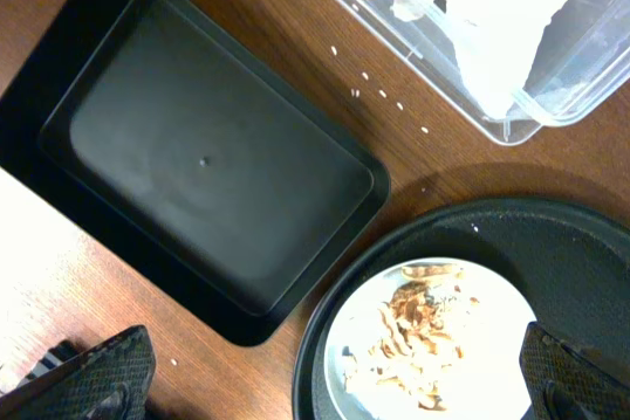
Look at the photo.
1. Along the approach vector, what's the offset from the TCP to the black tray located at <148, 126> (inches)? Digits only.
9.8
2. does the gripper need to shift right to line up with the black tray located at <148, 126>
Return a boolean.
false
